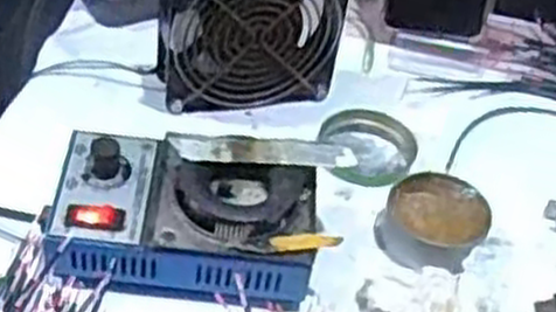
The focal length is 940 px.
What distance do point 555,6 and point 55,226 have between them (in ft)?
1.45

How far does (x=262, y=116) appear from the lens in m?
0.66

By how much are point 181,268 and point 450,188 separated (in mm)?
181

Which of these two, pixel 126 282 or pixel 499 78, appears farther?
pixel 499 78

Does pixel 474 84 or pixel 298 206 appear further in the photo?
pixel 474 84

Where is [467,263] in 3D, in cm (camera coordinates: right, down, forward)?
(10.9, 6.2, 54.2)

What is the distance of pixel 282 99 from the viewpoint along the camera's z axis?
670 millimetres

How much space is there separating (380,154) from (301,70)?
3.11 inches

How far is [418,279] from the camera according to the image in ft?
1.75

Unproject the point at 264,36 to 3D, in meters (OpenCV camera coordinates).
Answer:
(-0.009, -0.077, 0.621)

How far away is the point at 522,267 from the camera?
0.58 m

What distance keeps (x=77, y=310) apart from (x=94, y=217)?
0.07 m

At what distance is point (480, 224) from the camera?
57.2 centimetres

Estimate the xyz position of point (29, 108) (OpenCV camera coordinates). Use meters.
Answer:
(-0.166, -0.032, 0.624)

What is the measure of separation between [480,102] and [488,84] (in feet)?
0.07

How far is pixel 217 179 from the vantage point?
1.749 feet

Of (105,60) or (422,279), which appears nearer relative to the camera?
(422,279)

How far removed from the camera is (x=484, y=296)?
529mm

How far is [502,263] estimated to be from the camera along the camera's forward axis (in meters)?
0.59

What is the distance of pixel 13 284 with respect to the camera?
47.4 centimetres

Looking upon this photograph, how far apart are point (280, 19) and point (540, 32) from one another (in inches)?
9.11
